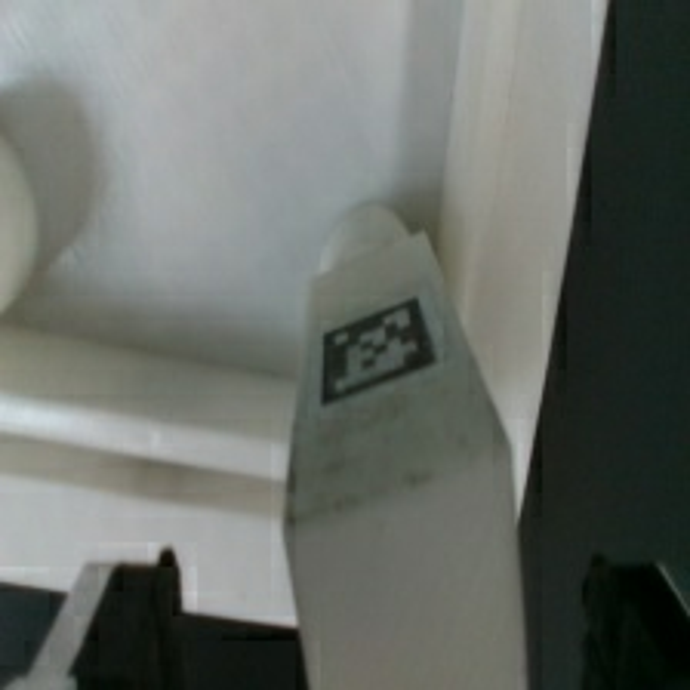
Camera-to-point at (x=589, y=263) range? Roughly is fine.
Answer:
Maybe 158 mm.
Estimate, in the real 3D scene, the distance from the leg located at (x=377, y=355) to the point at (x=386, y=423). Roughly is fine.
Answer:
Best guess: 16 mm.
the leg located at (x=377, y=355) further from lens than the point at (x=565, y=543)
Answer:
No
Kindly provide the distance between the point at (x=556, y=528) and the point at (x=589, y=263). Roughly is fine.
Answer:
It comes to 56 mm.
